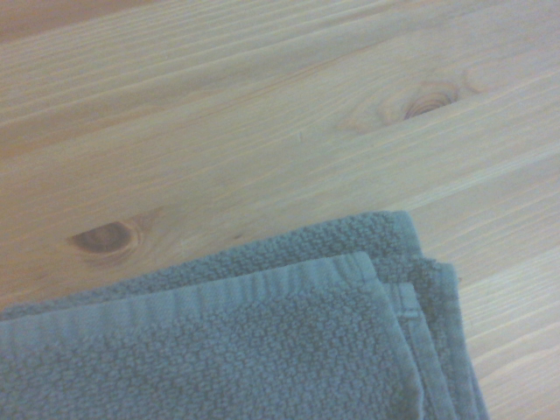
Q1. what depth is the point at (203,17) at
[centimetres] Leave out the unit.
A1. 28.6

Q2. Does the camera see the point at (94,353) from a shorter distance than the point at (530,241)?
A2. Yes

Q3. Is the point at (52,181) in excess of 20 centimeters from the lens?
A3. Yes

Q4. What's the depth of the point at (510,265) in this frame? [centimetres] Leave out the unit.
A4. 27.6

